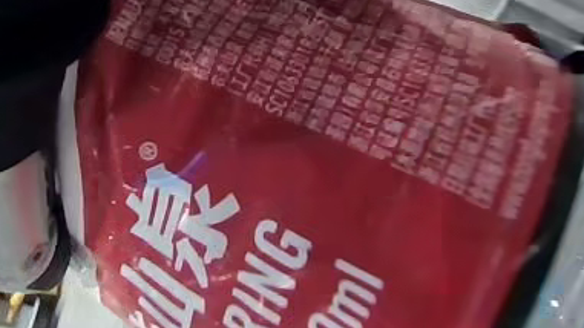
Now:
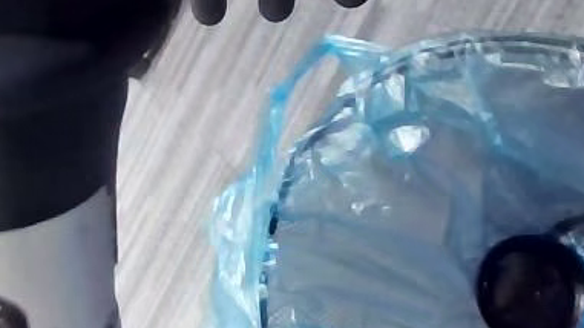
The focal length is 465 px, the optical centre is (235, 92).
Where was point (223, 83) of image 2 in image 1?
hidden
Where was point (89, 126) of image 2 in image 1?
on the gripper
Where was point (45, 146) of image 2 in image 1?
on the gripper
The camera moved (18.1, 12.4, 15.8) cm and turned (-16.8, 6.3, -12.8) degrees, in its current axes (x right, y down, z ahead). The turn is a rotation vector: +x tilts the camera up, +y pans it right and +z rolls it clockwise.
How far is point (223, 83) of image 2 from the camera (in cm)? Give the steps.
In image 1: hidden, so can't triangulate
Depth: about 92.7 cm
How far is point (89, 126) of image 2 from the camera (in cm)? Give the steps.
In image 1: it moves with the camera, so can't triangulate
Depth: about 7.0 cm
